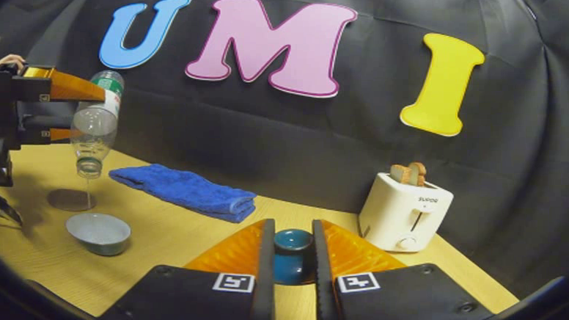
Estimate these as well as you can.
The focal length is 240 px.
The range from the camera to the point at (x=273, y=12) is 52 cm.
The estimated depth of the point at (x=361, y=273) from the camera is 8 cm.
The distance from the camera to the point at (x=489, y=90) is 44 cm.
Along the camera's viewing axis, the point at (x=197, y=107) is 58 cm out.
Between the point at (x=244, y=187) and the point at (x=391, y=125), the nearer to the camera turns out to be the point at (x=391, y=125).
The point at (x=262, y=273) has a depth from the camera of 9 cm.
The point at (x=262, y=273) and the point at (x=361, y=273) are 4 cm apart.
